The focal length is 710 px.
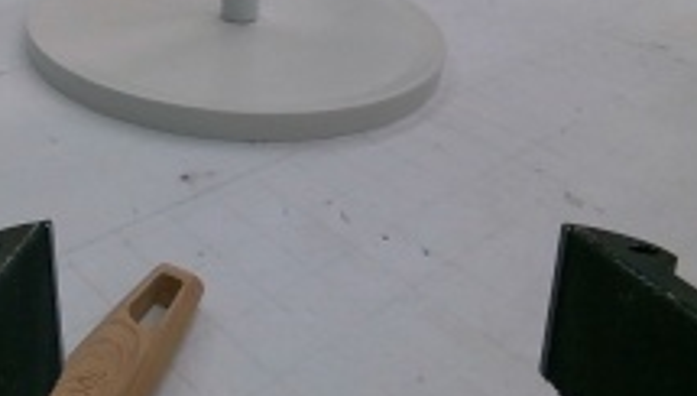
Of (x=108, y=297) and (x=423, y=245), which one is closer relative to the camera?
(x=108, y=297)

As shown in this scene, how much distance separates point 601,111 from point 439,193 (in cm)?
12.4

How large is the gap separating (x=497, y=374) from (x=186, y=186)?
4.88 inches

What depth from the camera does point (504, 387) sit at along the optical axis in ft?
0.654

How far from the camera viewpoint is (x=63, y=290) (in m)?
0.198

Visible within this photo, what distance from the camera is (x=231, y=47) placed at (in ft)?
1.084

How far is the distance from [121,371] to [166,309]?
0.035 metres

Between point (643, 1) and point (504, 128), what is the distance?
0.830 ft

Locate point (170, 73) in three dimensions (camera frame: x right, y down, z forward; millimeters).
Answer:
(-77, -54, 299)

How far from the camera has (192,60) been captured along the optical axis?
313 mm

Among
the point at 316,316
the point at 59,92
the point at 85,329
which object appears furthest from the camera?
the point at 59,92

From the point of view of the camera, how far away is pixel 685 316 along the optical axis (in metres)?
0.081

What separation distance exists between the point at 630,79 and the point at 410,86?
0.141 m

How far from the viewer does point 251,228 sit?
0.781 ft

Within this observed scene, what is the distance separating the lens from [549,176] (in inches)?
11.76

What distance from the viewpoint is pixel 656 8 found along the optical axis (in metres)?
0.514

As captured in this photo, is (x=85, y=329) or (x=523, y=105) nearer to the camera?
(x=85, y=329)

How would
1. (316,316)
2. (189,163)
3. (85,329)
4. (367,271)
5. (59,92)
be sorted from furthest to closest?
1. (59,92)
2. (189,163)
3. (367,271)
4. (316,316)
5. (85,329)

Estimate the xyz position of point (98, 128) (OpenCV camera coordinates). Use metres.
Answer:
(-0.101, -0.028, 0.275)

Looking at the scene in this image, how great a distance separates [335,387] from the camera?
187 mm

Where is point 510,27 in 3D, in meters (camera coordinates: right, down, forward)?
(0.093, -0.099, 0.439)
